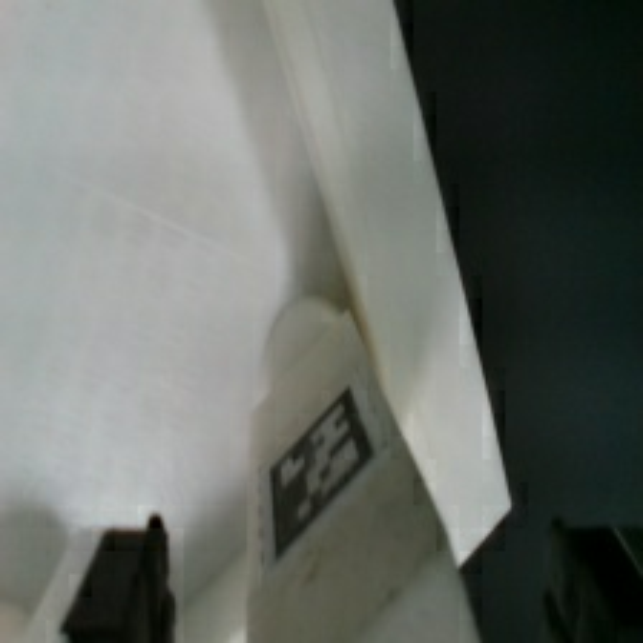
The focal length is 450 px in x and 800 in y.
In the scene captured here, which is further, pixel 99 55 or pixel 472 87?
pixel 472 87

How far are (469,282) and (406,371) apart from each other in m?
0.044

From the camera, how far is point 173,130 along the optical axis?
0.442 feet

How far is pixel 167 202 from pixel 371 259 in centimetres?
6.3

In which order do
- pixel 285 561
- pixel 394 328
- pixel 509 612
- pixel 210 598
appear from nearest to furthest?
1. pixel 285 561
2. pixel 394 328
3. pixel 210 598
4. pixel 509 612

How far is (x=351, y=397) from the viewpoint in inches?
3.84

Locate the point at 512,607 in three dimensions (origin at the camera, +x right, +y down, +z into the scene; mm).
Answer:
(75, 66, 183)

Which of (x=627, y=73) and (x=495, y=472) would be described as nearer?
(x=495, y=472)

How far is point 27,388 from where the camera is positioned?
0.449ft

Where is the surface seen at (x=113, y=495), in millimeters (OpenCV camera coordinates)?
(-68, 32, 146)

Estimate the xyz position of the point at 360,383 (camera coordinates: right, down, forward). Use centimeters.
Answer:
(0.7, 0.8, 9.9)

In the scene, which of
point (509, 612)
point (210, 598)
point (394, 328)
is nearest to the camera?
point (394, 328)

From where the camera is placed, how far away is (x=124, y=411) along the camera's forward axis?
0.469 ft

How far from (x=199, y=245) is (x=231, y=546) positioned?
2.32 inches

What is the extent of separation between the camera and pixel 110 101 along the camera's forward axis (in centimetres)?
13.1

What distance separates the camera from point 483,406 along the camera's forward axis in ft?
0.447

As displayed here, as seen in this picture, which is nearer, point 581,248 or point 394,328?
point 394,328

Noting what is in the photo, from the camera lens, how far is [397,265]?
0.125 m

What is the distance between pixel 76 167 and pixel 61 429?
0.149ft

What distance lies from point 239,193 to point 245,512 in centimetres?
6.1

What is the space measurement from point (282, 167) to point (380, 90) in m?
0.037

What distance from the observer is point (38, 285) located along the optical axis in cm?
13.4

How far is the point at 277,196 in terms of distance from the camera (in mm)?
143
